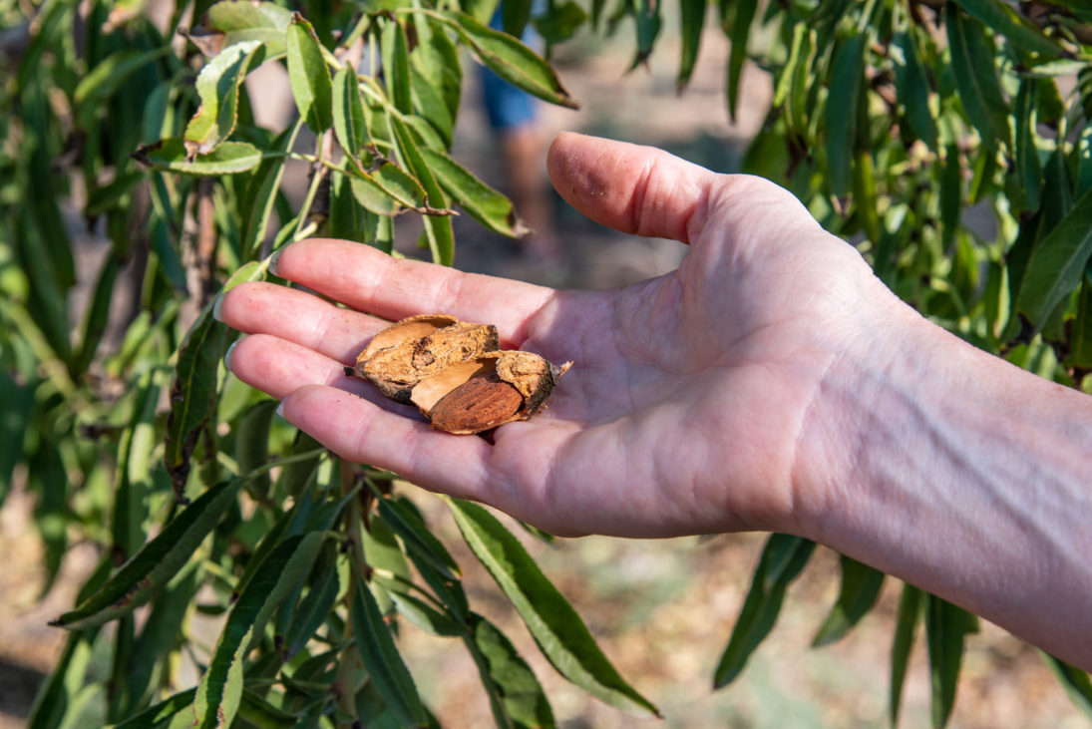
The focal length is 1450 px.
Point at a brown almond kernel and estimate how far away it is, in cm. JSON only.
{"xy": [478, 405], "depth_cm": 39.6}
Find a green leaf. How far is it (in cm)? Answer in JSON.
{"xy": [545, 610], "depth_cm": 37.8}
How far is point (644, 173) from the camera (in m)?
0.400
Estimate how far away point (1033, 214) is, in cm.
39.5
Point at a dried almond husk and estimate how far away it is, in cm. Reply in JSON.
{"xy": [487, 391], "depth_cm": 39.9}
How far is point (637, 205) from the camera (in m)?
0.407
